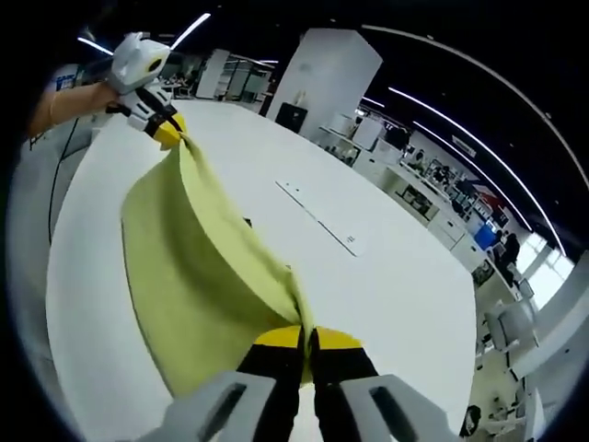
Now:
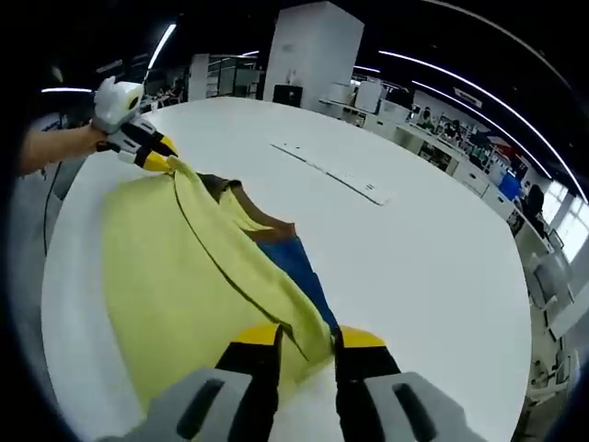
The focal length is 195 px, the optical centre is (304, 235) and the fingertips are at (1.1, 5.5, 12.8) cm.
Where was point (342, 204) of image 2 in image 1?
[327, 254]
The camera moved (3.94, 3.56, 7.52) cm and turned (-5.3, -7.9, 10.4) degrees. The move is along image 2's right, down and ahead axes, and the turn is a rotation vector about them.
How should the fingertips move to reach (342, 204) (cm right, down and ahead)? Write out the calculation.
In image 1: (327, 254)
Lens distortion: small
Corrected for the turn = (327, 254) rotated by (5.3, 7.9, -10.4) degrees = (356, 229)
Shift in y = 229 - 204 = 25 px
Pixels from centre = 229 - 235 = -6 px
Depth = (focal length * move down - pixels from centre * move ahead) / shift = (195 * 3.56 - (-6) * 7.52) / 25 = (694.2 - (-45.12)) / 25 = 739.32 / 25 = 29.6 cm
Right of the camera ≈ 6.0 cm
Down from the camera ≈ -4.8 cm
From the fingertips = (right, down, depth) - fingertips = (6.0, -4.8, 29.6) - (1.1, 5.5, 12.8) = (4.9, -10.3, 16.8) cm
Between the fingers? no
